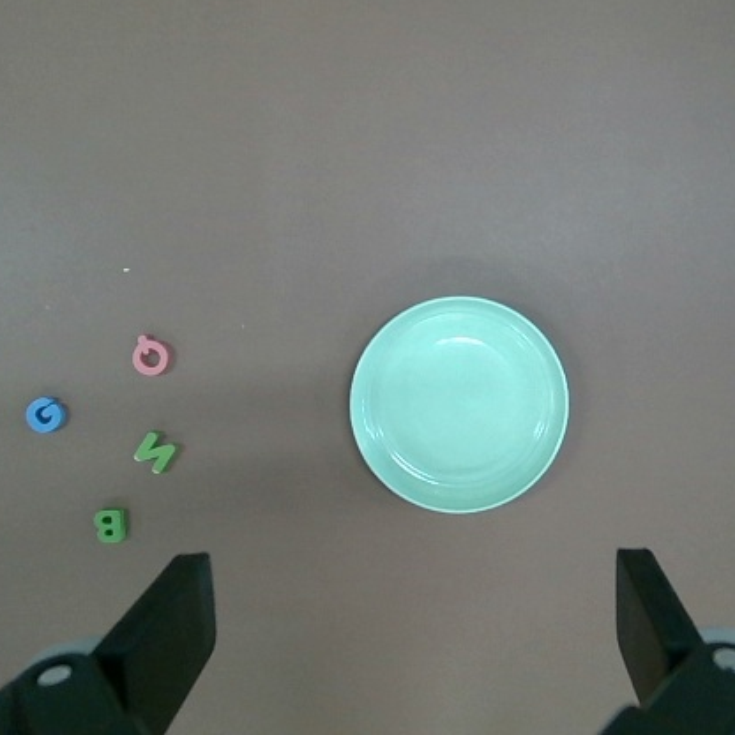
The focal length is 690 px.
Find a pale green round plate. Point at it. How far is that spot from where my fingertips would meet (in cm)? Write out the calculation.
Where the fingertips would meet: at (415, 562), depth ≈ 16.4 cm
Pale green round plate: at (458, 394), depth ≈ 64.2 cm
Ahead = object depth − fingertip depth = 64.2 − 16.4 = 47.8 cm
Right of the fingertips ≈ 0.9 cm
Down from the fingertips ≈ 1.6 cm
Total distance = √(ahead² + right² + down²) = √(47.8² + 0.9² + 1.6²) = 47.8 cm
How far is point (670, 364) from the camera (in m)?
0.647
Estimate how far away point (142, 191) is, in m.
0.631
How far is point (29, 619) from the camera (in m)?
0.644
